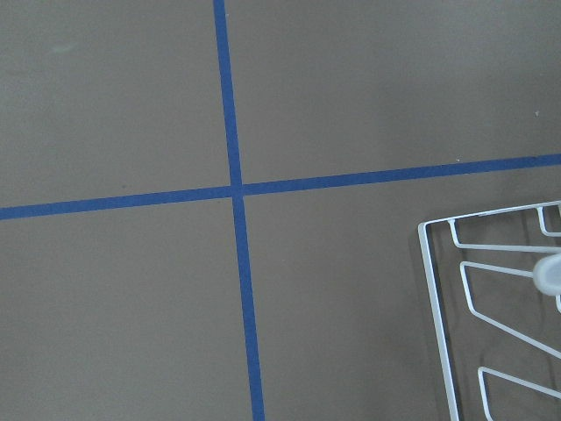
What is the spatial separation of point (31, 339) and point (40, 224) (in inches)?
3.83

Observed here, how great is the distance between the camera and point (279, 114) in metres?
0.363

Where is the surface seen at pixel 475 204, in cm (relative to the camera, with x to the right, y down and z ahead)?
(17.3, -0.7, 36.0)

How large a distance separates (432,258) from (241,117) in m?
0.208

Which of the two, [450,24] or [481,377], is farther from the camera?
[450,24]

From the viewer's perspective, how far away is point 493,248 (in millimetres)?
320

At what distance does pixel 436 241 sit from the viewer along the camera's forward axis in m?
0.355

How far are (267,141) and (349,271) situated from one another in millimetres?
134

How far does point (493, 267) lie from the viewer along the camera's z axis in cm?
31.2

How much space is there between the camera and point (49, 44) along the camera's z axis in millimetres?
363

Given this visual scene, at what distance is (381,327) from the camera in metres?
0.349

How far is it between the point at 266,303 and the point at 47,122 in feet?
0.818

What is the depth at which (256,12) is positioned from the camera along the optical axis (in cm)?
37.0

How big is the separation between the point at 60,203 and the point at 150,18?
7.19 inches

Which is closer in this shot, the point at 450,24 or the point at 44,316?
the point at 44,316

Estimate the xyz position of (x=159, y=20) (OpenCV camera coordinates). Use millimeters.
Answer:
(-110, -173, 367)

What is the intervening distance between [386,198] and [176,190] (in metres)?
0.184

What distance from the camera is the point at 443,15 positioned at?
0.374 m

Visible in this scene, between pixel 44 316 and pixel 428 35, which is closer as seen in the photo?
pixel 44 316

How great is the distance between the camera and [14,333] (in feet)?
1.126

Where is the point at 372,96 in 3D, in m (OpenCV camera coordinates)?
(0.082, -0.104, 0.366)
